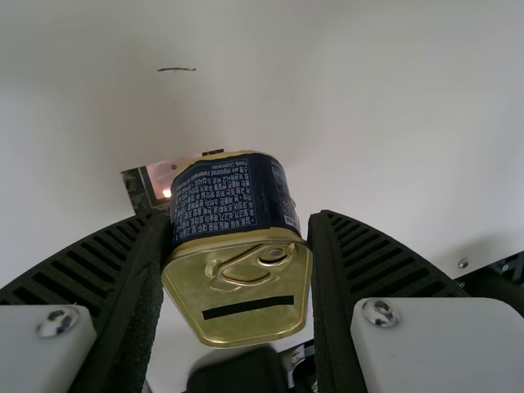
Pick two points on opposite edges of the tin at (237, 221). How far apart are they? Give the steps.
Actual size ≈ 8.4 cm
Endpoints: (237, 151), (237, 346)
Size in pixels = 346 - 151 = 195 px
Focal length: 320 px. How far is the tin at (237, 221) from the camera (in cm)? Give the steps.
Distance from the camera = focal length * actual size / size in pixels = 320 * 8.4 / 195 = 13.8 cm
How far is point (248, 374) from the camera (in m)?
0.30
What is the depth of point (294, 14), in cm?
20.2
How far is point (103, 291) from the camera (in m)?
0.08
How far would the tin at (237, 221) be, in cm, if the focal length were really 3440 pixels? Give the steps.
Distance from the camera = focal length * actual size / size in pixels = 3440 * 8.4 / 195 = 148.2 cm
